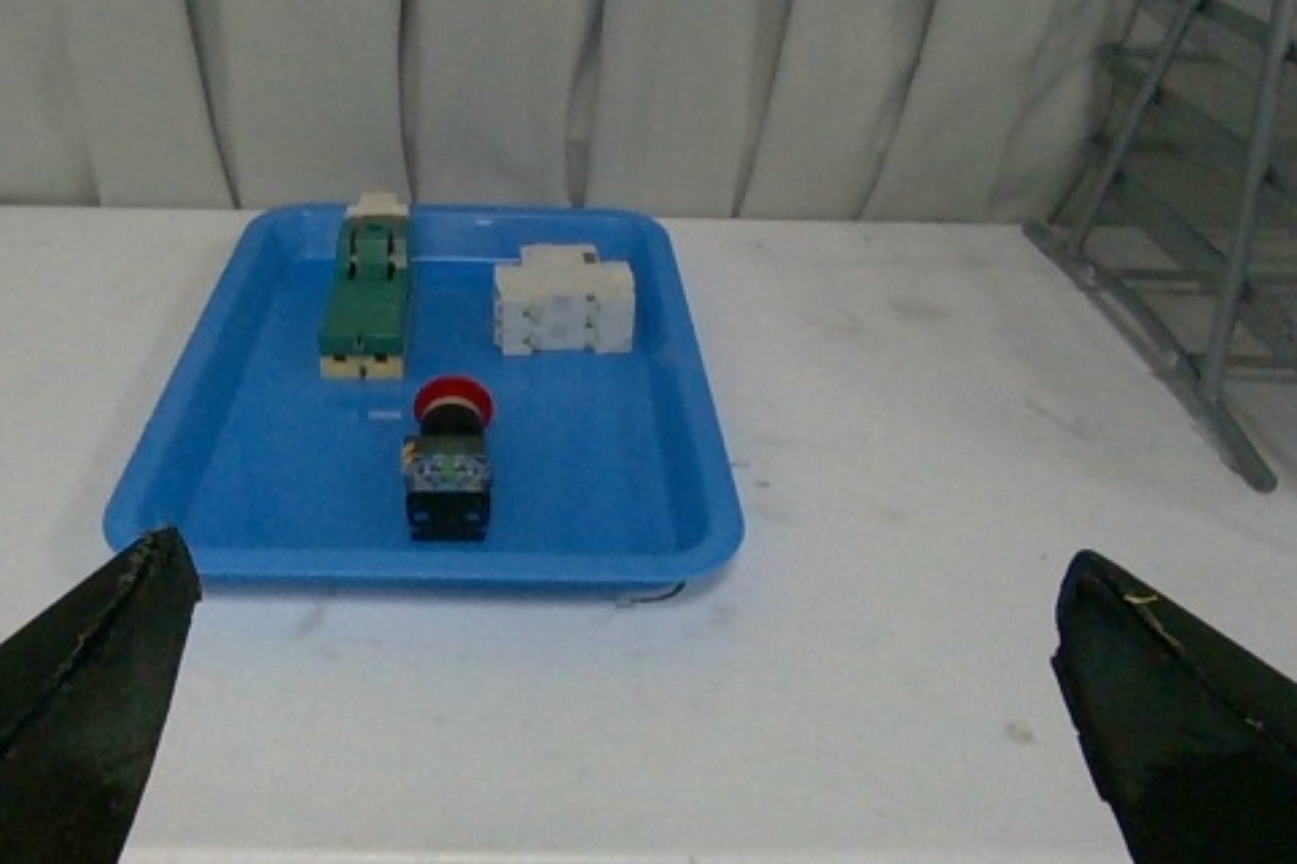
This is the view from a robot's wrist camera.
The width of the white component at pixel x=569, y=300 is 0.075 m.
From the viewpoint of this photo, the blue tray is 0.519 m away.
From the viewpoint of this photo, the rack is 0.506 m away.
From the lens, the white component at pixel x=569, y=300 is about 0.583 m away.
